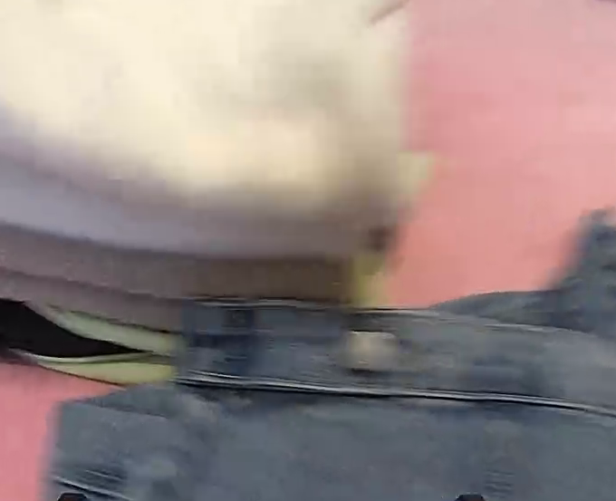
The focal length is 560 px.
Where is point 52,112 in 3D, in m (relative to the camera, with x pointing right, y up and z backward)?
(-0.101, 0.060, -0.207)

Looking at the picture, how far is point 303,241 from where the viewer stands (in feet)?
0.717

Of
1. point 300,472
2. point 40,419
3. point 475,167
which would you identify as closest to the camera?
point 300,472

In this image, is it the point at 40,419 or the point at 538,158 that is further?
the point at 538,158

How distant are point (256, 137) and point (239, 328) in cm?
8.2

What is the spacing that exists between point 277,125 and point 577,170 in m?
0.332

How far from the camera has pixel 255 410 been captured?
22.5 cm

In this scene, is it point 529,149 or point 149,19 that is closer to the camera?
point 149,19

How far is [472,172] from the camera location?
426 millimetres

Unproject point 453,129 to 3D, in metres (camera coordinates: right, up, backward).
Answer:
(0.129, 0.111, -0.480)

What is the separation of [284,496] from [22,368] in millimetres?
165

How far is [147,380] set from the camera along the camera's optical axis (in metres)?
0.251

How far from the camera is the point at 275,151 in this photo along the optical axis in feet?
0.695

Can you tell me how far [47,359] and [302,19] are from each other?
0.686ft

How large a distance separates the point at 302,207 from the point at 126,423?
120 millimetres

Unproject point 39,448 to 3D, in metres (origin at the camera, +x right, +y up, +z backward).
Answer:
(-0.128, -0.090, -0.230)

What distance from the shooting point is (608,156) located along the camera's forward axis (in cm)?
47.0

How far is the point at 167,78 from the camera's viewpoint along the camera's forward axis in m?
0.239

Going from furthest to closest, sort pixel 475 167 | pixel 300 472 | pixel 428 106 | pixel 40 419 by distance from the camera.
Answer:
pixel 428 106 > pixel 475 167 > pixel 40 419 > pixel 300 472

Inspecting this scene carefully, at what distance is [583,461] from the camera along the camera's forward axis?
20.1cm

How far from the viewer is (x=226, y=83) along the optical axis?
9.20 inches

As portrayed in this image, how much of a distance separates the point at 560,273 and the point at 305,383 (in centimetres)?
20.2

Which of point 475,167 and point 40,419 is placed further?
point 475,167
